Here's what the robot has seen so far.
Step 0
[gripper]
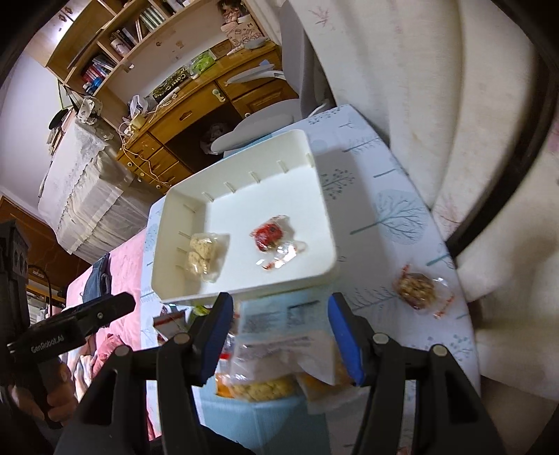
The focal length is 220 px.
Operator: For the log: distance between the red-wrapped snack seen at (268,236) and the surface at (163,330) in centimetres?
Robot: 23.5
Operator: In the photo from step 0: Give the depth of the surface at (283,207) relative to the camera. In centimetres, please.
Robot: 37.9
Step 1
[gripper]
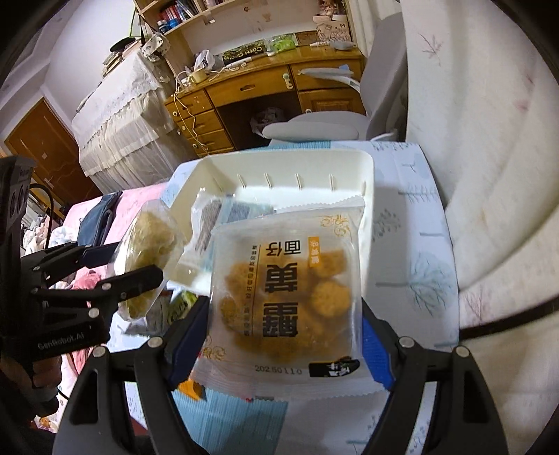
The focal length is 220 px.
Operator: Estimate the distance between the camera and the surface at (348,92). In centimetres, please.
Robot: 82.5
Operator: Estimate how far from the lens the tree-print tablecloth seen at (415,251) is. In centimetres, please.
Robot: 27.4
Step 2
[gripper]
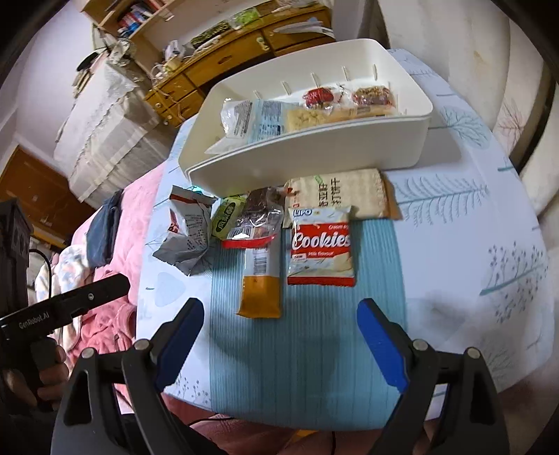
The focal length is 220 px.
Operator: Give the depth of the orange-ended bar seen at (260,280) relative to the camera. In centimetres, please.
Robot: 22.5
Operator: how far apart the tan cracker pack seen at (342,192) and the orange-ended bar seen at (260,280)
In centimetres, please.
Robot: 13.2
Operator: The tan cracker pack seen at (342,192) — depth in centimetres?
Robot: 22.7
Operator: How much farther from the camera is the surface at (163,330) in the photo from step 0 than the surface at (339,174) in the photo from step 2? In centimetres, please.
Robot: 5.9
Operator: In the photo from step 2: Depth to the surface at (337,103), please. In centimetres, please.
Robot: 27.6
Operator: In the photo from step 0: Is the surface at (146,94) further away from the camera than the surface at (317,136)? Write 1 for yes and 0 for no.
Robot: 1
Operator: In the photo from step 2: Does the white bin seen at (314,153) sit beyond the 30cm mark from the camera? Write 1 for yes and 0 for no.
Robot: 0
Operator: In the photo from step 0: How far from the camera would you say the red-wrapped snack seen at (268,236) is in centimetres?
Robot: 33.3
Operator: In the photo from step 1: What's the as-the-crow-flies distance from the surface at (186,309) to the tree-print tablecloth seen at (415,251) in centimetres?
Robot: 36.6
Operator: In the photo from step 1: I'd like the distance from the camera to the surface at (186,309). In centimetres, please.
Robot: 30.8
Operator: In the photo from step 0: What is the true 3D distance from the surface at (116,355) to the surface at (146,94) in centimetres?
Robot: 182.1
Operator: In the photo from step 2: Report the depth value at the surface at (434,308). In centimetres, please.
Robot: 16.1
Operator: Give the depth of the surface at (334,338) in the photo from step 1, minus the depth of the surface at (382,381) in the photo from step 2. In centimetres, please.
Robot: -7.1
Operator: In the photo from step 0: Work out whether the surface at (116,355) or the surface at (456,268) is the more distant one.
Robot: surface at (456,268)
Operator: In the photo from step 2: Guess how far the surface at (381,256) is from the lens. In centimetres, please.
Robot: 20.1
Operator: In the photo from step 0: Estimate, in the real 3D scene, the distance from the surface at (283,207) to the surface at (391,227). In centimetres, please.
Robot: 18.8
